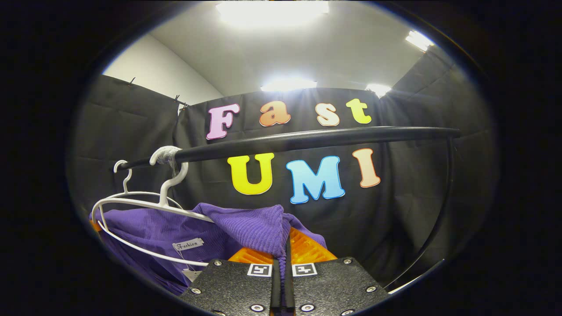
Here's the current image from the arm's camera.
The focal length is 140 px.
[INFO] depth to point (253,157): 914mm
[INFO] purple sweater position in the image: (259,226)
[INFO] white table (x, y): White table not visible
